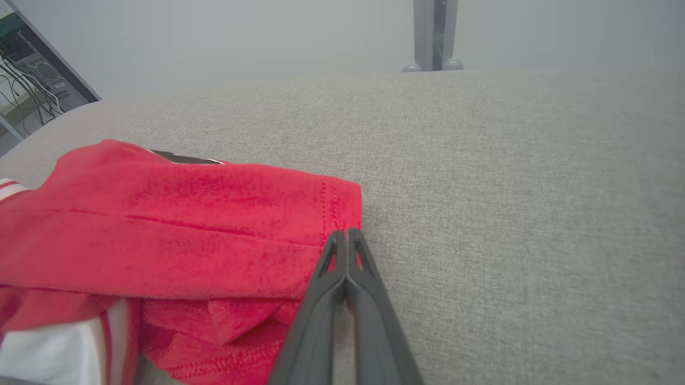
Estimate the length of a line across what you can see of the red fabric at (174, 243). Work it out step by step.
Actual size ≈ 9.2 cm
Endpoints: (155, 364), (188, 164)
Size in the image = √((188 − 155)² + (364 − 164)²) = 203 px
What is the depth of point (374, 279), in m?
0.078
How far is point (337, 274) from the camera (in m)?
0.079
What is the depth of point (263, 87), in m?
0.315
